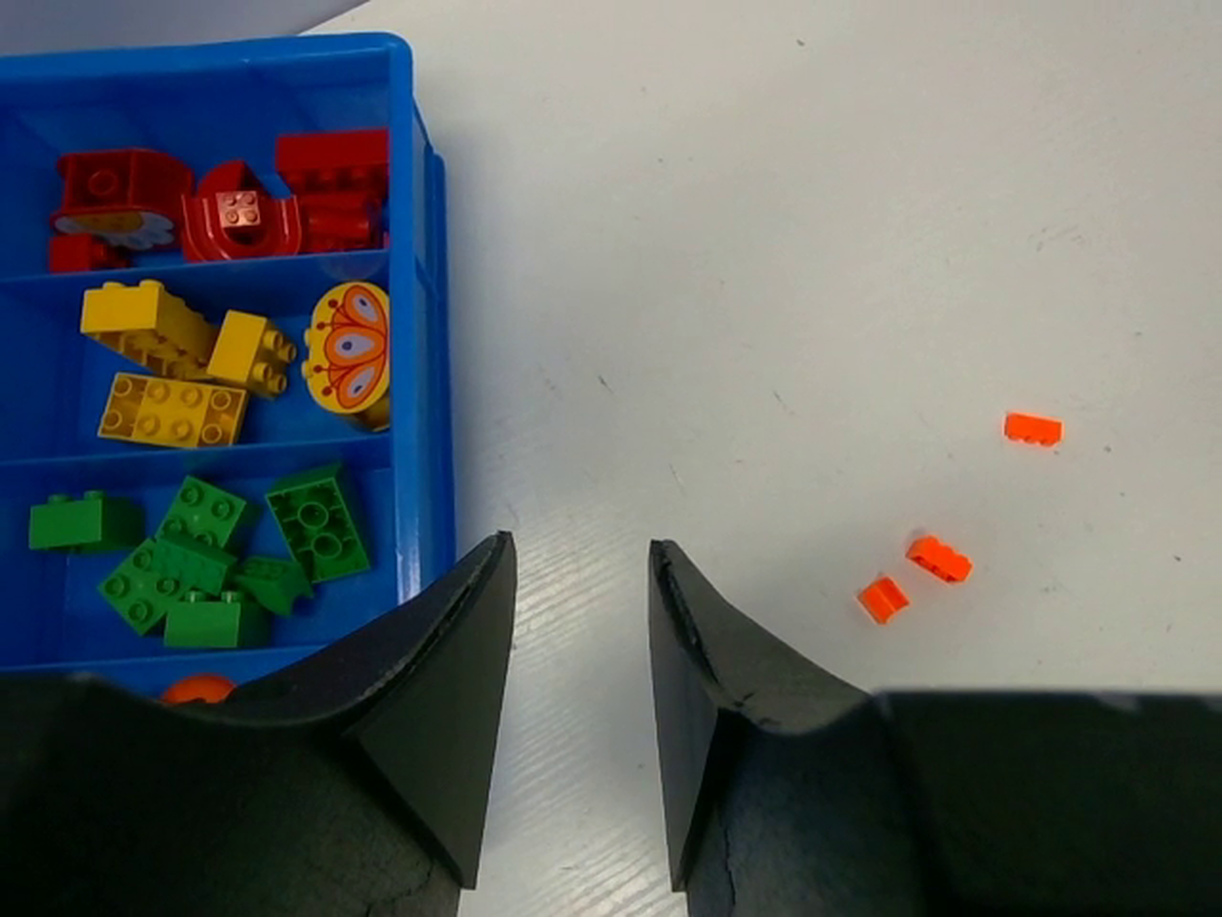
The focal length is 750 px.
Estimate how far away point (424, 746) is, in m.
0.087
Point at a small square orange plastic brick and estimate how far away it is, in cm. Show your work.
Pixel: (1024, 428)
Opposite edges: (1004, 425), (1063, 435)
Span in pixels = √((1063 - 1004)² + (435 - 425)²) = 60 px
Physical span ≈ 2.8 cm
Depth = focal length · physical span / span in pixels = 750 · 2.8 / 60 = 35.0 cm
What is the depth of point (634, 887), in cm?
32.6
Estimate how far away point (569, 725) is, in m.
0.340
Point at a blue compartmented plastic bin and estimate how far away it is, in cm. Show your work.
Pixel: (210, 106)
Opposite edges: (227, 44), (227, 675)
Span in pixels = 675 - 44 = 631 px
Physical span ≈ 27.5 cm
Depth = focal length · physical span / span in pixels = 750 · 27.5 / 631 = 32.7 cm
